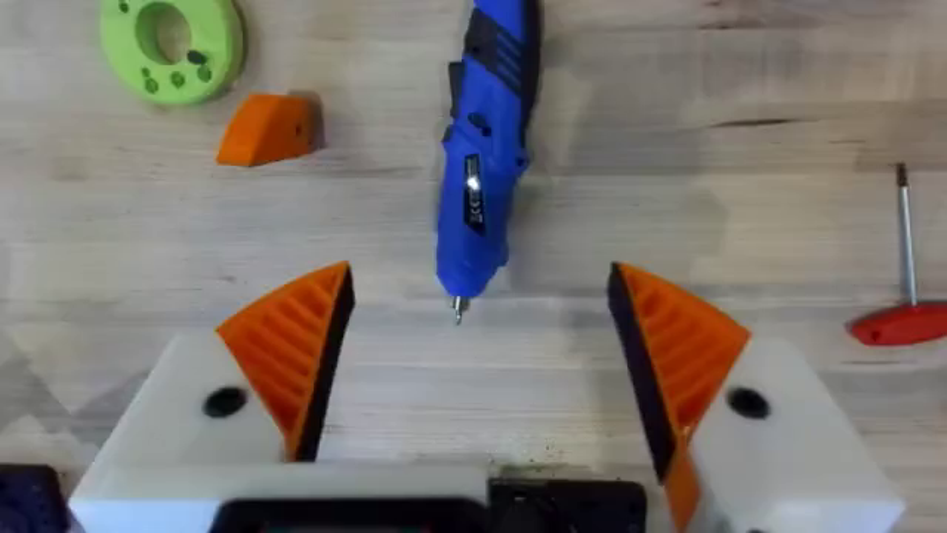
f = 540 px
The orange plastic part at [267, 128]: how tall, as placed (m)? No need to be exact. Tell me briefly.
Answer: I'd say 0.09 m.
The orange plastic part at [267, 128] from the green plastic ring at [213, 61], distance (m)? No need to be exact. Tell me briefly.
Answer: My estimate is 0.08 m.
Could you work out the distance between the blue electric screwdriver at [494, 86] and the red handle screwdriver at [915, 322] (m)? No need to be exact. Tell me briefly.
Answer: Roughly 0.33 m.
